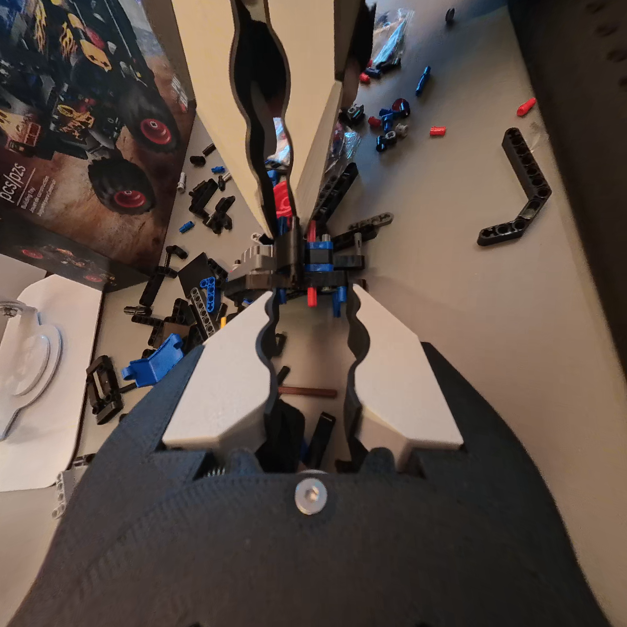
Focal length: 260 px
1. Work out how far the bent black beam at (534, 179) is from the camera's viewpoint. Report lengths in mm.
Along the camera's viewing axis, the bent black beam at (534, 179) is 150 millimetres out.
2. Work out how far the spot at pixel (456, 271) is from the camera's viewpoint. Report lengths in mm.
Along the camera's viewing axis, the spot at pixel (456, 271) is 157 millimetres out.
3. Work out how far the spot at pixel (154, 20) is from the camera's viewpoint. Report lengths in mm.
Along the camera's viewing axis, the spot at pixel (154, 20) is 106 millimetres out.
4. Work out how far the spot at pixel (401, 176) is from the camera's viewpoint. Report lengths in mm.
Along the camera's viewing axis, the spot at pixel (401, 176) is 191 millimetres out.
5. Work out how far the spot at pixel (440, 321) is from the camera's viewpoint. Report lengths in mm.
Along the camera's viewing axis, the spot at pixel (440, 321) is 152 millimetres out.
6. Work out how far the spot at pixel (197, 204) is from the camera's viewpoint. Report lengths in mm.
Along the camera's viewing axis, the spot at pixel (197, 204) is 254 millimetres out.
